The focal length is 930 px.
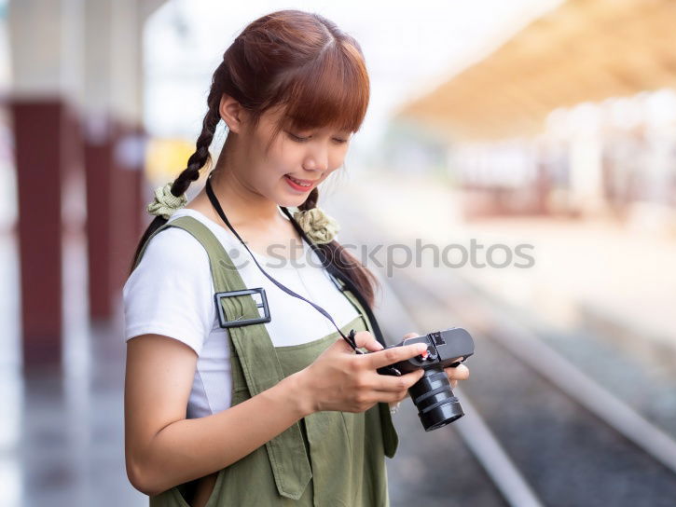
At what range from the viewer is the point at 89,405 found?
8.19 meters

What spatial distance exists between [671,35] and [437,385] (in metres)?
15.6

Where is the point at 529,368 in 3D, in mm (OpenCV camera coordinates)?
(2041, 1230, 9823)

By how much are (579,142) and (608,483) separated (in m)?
23.8

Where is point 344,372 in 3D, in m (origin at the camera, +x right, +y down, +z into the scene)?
(0.01, 0.19, 1.46)

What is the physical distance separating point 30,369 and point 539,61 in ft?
48.1

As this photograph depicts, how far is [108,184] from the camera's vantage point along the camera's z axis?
1292 centimetres

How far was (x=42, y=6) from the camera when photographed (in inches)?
381

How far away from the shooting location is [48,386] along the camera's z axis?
8929 mm

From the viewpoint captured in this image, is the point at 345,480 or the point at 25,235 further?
the point at 25,235

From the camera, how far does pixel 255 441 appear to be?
4.96 feet

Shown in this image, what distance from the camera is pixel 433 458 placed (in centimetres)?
698

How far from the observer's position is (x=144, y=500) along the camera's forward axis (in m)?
5.73

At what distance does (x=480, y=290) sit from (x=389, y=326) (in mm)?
4014

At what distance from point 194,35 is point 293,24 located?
21.8 metres

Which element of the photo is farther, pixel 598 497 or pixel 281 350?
pixel 598 497

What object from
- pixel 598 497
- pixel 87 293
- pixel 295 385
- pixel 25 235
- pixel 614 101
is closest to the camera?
pixel 295 385

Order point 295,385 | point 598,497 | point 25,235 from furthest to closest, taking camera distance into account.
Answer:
point 25,235
point 598,497
point 295,385

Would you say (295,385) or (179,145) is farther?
(179,145)

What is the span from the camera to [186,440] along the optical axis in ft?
4.91

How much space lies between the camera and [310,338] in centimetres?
165

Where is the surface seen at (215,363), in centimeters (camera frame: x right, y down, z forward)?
(-21, 19, 159)

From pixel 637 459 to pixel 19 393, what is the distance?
5435 mm
